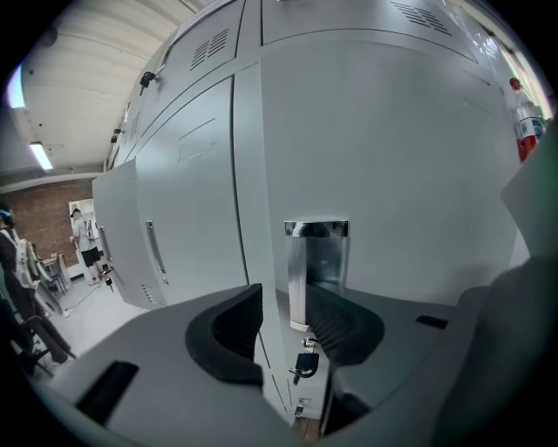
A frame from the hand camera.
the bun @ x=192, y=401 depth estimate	no bun visible
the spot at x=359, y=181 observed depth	7.6 cm
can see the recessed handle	1
